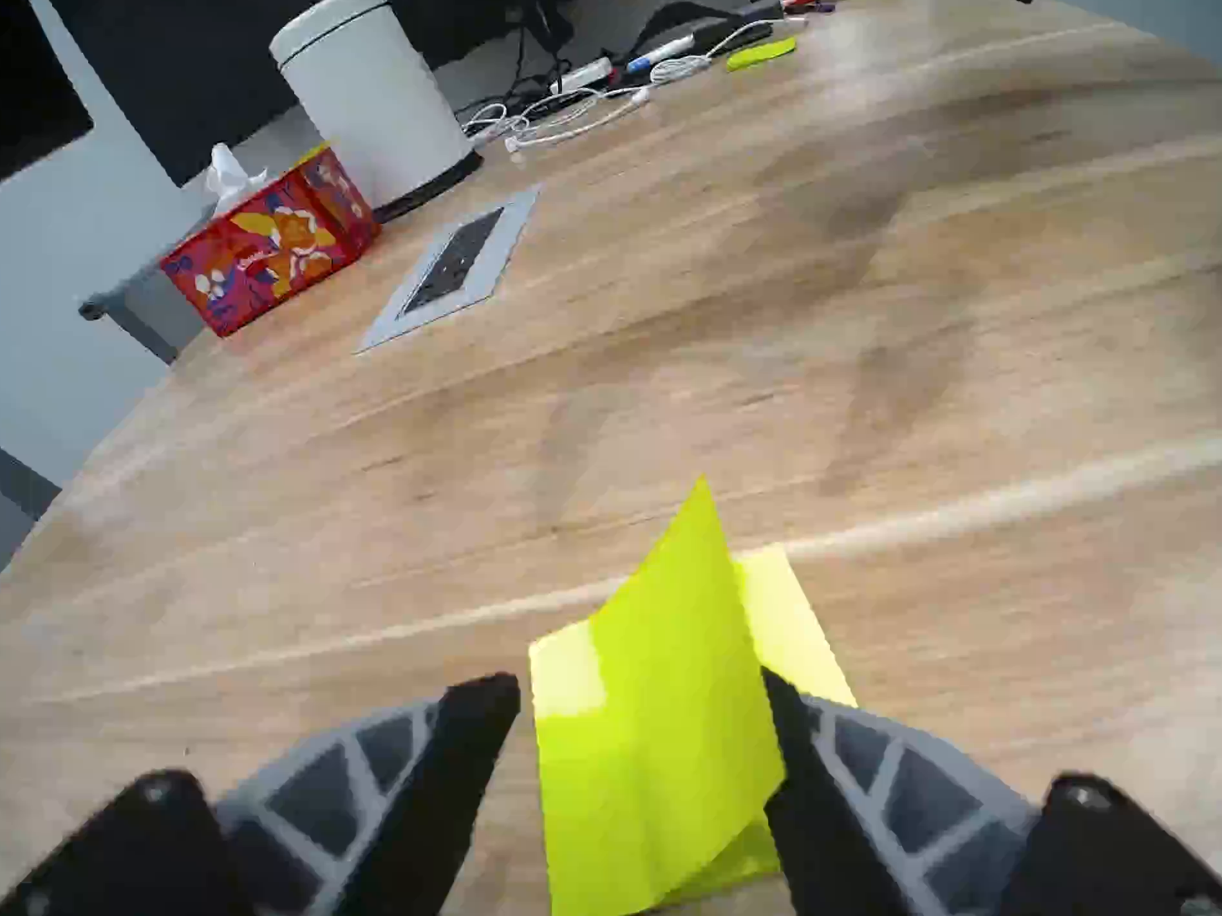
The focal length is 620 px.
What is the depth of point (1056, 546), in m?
0.14
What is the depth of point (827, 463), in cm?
18.9
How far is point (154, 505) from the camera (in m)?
0.42
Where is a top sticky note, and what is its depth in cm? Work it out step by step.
Location: (662, 714)
Opposite edges: (546, 865), (807, 604)
Apparent span = sqrt((807 - 546)^2 + (865 - 604)^2) = 369 px
Real span: about 8.6 cm
Depth = focal length * real span / apparent span = 620 * 8.6 / 369 = 14.4 cm
